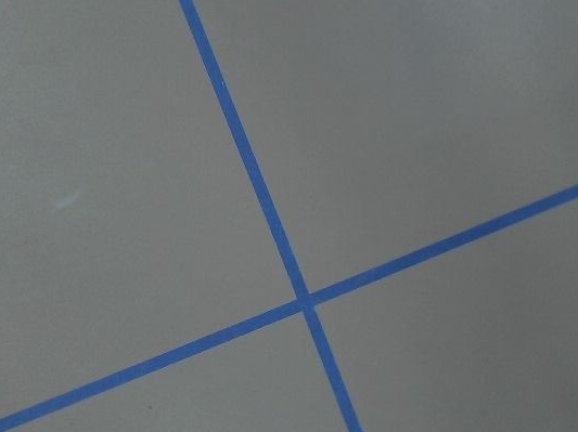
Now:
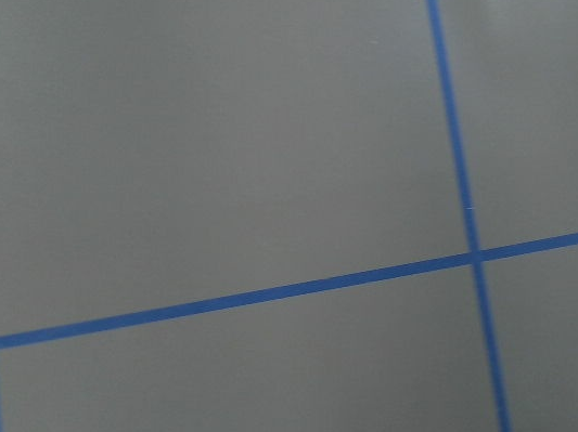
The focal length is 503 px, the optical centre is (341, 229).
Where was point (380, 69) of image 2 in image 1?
out of view
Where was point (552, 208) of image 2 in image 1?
out of view
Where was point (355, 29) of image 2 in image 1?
out of view
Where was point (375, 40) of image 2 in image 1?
out of view
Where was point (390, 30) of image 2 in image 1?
out of view
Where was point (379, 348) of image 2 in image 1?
out of view
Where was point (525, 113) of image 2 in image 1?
out of view
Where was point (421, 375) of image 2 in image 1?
out of view
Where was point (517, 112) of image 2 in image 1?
out of view
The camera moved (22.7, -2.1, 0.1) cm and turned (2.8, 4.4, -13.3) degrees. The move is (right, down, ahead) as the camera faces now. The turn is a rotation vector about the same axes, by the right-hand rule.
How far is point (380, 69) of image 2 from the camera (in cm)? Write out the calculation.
Match in image 1: out of view, so can't triangulate
Depth by eye ≈ 44.2 cm
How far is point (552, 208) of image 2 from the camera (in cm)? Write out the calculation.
Match in image 1: out of view, so can't triangulate
Depth by eye ≈ 45.4 cm
